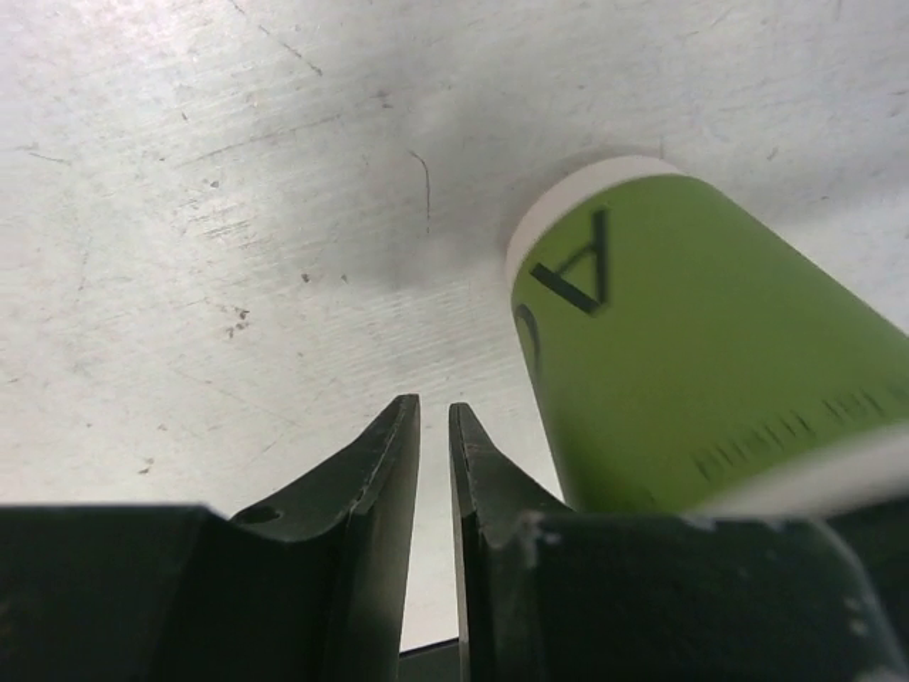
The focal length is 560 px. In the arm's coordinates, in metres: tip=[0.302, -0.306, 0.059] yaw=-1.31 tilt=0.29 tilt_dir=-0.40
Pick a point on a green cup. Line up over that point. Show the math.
Green cup: at (712, 377)
Going straight down, the gripper lands at: (414, 319)
Gap right in the image ≈ 0.042 m
Gap up in the image ≈ 0.043 m (measured in the arm's xy plane; from this camera angle, the point appears below the landing spot)
Image right, in the arm's axes = (cos(yaw), sin(yaw)) = (cos(-1.31), sin(-1.31)) = (0.258, -0.966)
Image up, in the arm's axes = (-sin(yaw), cos(yaw)) = (0.966, 0.258)
Move = gap right * image right + gap up * image up = 0.042 * (0.258, -0.966) + 0.043 * (0.966, 0.258) = (0.052, -0.029) m
Target = tip + move = (0.302, -0.306) + (0.052, -0.029) = (0.354, -0.335) m
Distance to move = sqrt(0.052^2 + (-0.029)^2) = 0.060 m
Lined up to begin with (within 0.02 m)? 0.060 >= 0.02, so no
